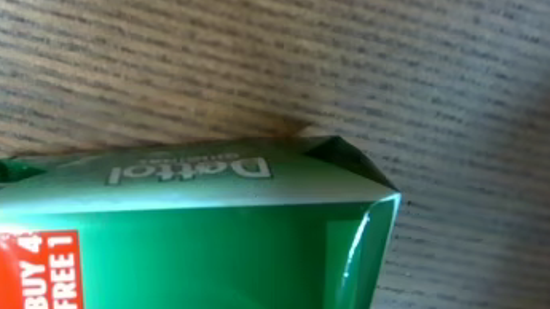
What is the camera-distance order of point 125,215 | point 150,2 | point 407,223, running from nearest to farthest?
point 125,215, point 150,2, point 407,223

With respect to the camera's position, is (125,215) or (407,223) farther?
(407,223)

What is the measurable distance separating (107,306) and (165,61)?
0.131 ft

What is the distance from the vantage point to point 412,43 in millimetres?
89

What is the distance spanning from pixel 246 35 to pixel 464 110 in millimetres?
40

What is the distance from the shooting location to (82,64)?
0.255ft

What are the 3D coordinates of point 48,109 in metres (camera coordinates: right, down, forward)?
(-0.036, -0.007, 0.079)

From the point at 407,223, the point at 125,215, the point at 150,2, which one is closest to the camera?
the point at 125,215

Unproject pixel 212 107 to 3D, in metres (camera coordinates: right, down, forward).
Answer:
(-0.010, -0.008, 0.085)

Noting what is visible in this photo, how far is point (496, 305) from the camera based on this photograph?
11.2cm

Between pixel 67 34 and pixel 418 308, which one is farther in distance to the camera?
pixel 418 308

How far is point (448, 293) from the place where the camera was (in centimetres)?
10.9

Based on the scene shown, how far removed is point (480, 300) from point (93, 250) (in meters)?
0.08

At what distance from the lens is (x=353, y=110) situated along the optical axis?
91mm

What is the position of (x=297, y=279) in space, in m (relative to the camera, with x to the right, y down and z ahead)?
(0.002, 0.015, 0.062)

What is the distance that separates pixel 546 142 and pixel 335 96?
40mm

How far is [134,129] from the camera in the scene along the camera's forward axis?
0.08 m

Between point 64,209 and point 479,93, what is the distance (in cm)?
7.2

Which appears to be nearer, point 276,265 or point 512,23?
point 276,265

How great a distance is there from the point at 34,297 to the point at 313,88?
0.05 m

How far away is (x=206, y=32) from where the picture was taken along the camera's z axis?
0.264 feet

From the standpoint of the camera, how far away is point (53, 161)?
7.4cm

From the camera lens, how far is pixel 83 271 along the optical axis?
0.183 feet
